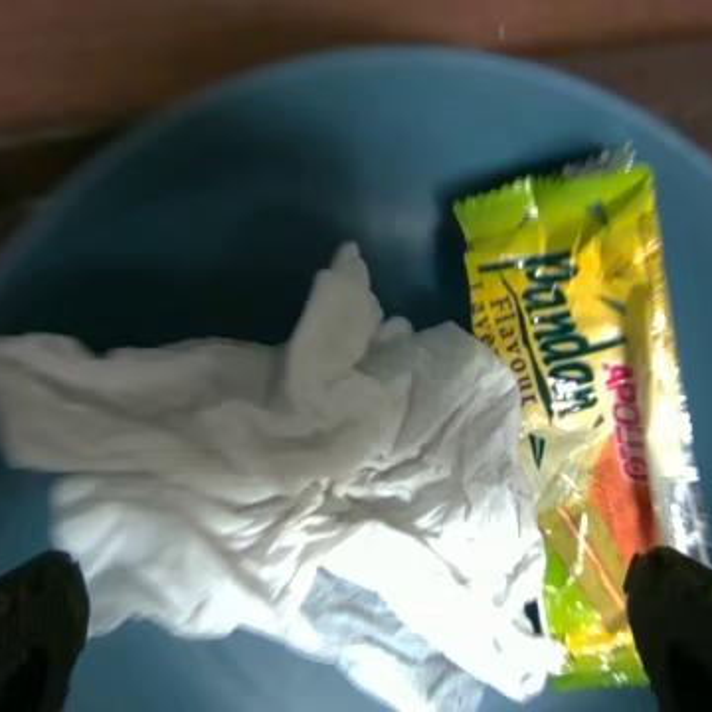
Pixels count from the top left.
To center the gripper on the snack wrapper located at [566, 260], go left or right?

right

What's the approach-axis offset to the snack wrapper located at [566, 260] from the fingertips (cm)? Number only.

7.6

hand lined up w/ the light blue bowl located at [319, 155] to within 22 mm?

No

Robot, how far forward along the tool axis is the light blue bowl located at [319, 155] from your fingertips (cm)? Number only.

8.3

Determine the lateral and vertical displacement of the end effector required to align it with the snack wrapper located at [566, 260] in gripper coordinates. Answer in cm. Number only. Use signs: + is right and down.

(5.1, -2.6)

